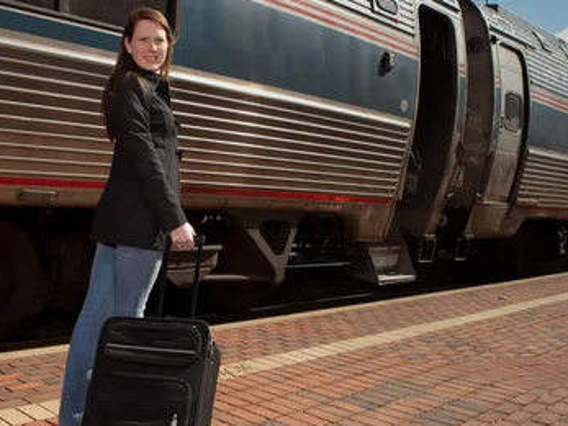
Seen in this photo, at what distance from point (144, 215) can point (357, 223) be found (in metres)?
4.58

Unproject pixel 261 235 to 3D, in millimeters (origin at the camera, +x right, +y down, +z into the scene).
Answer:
(-203, 195, 6245)

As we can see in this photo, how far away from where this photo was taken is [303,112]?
6.18 meters

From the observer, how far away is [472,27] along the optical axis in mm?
9364

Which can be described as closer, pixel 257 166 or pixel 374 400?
pixel 374 400

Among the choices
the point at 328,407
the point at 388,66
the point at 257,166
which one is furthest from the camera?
the point at 388,66

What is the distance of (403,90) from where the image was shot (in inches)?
292

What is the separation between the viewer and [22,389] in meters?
3.71

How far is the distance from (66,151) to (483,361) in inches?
130

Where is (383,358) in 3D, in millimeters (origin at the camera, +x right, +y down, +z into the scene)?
(717, 1043, 5126)

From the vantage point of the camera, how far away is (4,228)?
15.2ft

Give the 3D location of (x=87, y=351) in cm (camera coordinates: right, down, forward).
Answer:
(-82, 58, 292)

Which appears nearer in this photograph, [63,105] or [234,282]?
[63,105]

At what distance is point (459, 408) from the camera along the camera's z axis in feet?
13.3

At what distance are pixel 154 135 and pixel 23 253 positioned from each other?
2.40 m

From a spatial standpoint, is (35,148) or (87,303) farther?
(35,148)

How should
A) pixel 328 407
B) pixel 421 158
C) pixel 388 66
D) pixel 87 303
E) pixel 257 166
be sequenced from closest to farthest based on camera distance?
pixel 87 303 → pixel 328 407 → pixel 257 166 → pixel 388 66 → pixel 421 158

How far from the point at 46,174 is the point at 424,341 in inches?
128

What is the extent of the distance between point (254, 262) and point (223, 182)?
99 centimetres

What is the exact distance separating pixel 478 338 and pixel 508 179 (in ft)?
13.3

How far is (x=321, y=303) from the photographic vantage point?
7609 mm

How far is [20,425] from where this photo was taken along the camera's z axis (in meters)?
3.22

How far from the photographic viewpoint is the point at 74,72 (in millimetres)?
4363
